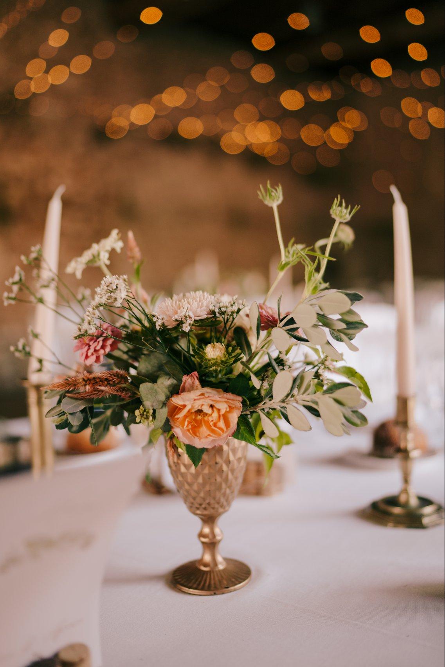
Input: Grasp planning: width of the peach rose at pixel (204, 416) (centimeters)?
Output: 6.3 centimeters
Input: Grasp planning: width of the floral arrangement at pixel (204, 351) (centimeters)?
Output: 32.1 centimeters
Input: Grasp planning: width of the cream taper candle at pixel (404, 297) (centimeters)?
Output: 2.1 centimeters
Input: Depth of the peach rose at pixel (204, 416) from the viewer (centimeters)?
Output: 69.9 centimeters
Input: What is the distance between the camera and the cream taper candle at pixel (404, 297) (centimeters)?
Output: 93.3 centimeters
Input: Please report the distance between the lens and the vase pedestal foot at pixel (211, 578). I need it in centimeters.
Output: 77.5 centimeters
